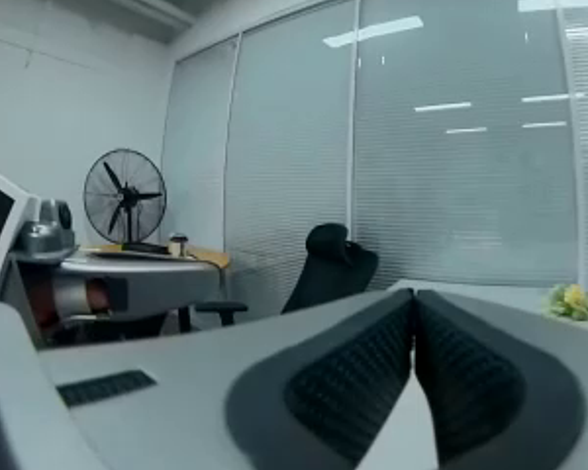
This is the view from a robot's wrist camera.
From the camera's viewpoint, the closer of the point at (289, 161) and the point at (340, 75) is the point at (340, 75).
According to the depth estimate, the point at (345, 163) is 1.52 metres from the camera.
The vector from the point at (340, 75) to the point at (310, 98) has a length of 0.23 metres.
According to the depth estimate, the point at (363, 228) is 1.50 metres from the camera.
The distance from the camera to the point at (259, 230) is 2.01 metres.
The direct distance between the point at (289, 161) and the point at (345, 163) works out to 0.40 metres.
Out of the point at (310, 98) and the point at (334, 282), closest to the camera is the point at (334, 282).
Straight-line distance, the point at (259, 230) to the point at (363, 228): 0.76 metres.
